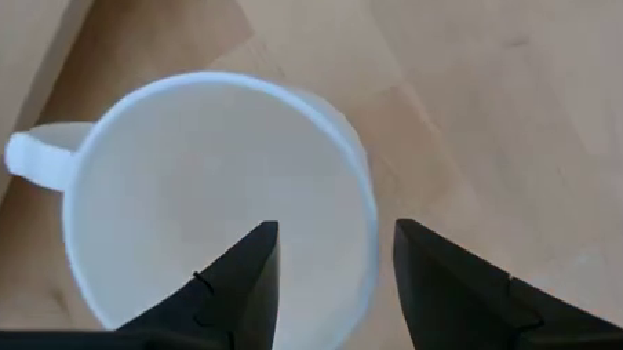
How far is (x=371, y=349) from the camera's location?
215 mm

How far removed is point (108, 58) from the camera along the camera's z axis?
204 mm

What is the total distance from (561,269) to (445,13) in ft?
0.396

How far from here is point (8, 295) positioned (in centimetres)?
23.3

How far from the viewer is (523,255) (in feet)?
0.652

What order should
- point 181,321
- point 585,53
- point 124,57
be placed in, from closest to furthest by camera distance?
1. point 181,321
2. point 585,53
3. point 124,57

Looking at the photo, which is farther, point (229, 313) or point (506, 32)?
point (506, 32)

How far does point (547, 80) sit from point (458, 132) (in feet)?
0.133

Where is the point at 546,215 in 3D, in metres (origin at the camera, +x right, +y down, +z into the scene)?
(0.100, 0.017, 0.194)

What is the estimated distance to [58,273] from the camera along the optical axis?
226 mm

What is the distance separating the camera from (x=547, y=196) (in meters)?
0.193

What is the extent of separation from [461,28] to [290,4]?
0.236 feet

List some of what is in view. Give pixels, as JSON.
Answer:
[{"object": "white mug", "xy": [208, 215]}]

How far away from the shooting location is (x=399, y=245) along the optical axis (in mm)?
101

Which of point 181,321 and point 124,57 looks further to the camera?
point 124,57

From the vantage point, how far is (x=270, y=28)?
19.2 centimetres

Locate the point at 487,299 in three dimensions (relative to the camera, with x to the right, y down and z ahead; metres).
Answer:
(0.026, 0.019, 0.068)

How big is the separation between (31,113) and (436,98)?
16.5 cm
